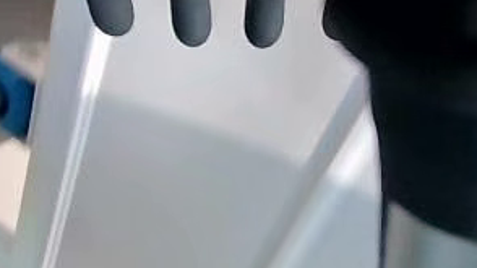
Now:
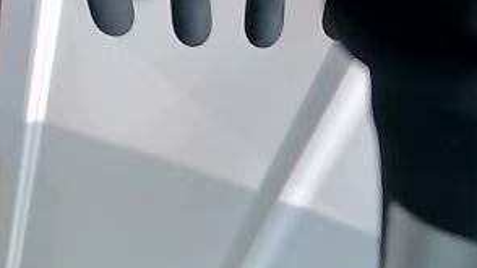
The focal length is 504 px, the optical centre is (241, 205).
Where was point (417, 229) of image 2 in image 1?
on the gripper
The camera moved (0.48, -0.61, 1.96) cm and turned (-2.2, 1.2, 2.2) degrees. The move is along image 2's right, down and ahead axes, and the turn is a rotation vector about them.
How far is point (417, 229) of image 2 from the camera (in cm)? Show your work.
Same point in image 1: it moves with the camera, so can't triangulate
Depth ≈ 6.9 cm
